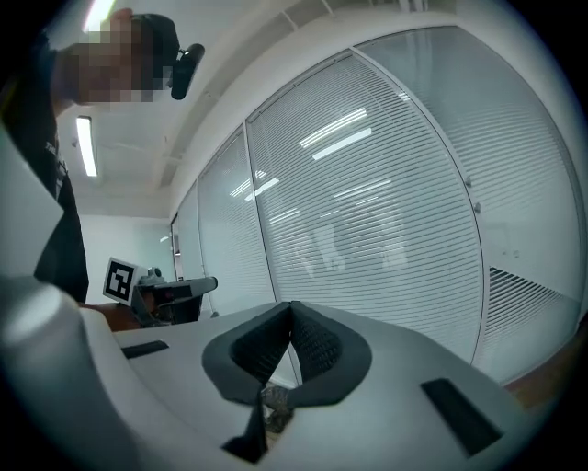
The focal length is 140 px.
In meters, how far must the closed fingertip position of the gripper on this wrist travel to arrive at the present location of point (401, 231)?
0.596

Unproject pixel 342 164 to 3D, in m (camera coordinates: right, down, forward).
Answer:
(0.249, -0.339, 0.624)

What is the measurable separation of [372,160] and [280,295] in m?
0.909

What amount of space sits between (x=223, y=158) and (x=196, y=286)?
4.852ft

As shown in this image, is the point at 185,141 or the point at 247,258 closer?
the point at 247,258

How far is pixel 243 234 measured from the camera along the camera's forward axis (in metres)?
1.030

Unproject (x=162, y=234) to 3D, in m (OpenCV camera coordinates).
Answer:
(-3.120, 0.030, 2.635)

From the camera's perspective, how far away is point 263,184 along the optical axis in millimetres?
930

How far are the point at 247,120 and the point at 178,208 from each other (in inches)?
88.13

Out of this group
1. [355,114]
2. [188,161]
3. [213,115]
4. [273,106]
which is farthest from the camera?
[188,161]

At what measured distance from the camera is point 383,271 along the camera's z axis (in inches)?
20.67

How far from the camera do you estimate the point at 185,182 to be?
2.078 m

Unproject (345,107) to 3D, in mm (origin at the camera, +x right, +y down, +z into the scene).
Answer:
(300, -697, 587)

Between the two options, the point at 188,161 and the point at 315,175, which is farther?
the point at 188,161

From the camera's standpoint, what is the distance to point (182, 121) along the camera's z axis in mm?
1626

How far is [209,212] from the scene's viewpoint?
138.4cm

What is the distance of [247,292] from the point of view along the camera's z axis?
39.92 inches

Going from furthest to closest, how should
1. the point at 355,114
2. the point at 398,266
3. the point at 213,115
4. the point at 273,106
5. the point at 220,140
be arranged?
the point at 213,115 > the point at 220,140 > the point at 273,106 > the point at 355,114 > the point at 398,266

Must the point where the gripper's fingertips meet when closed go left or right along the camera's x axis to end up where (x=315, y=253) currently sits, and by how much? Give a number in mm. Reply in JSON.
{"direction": "right", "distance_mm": 131}

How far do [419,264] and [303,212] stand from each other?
0.597 m

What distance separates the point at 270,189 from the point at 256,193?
5.15 inches

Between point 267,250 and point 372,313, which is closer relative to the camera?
point 372,313

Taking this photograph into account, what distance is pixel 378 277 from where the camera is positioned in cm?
53.5

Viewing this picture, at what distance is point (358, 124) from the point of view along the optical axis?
1.838ft

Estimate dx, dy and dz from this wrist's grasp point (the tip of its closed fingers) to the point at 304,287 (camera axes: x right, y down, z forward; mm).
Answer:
(79, 255, 647)

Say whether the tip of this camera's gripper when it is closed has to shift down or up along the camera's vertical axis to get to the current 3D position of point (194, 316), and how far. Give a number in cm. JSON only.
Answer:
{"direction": "down", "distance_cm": 9.6}

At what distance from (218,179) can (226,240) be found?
661 millimetres
